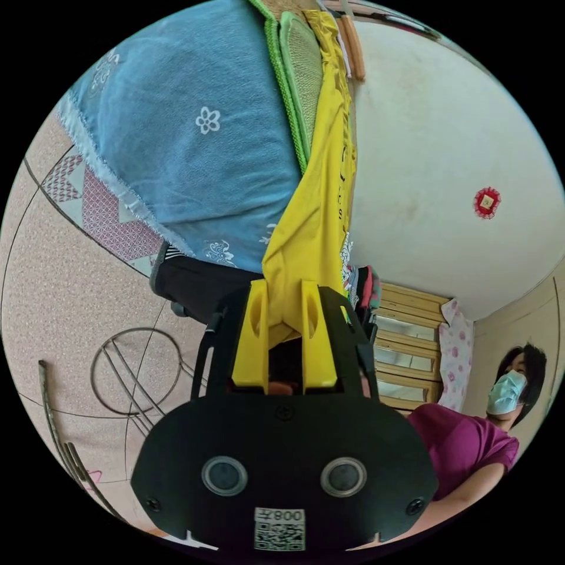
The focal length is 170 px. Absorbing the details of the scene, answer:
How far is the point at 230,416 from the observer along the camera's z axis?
0.045 metres

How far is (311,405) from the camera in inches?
1.92

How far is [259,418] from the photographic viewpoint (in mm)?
45

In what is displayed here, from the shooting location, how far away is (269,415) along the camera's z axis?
46 mm

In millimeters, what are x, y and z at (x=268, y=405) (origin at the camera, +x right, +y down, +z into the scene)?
(-6, 41, 49)

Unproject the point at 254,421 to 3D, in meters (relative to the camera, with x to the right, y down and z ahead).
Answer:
(-0.010, 0.044, 0.044)

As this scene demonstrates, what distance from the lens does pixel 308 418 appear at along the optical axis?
4.5cm

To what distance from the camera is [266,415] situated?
0.152ft

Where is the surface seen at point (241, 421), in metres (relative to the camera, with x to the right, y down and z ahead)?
(-0.015, 0.045, 0.044)

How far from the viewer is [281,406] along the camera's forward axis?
4.9 cm

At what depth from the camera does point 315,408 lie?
0.048 meters

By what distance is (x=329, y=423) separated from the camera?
43mm
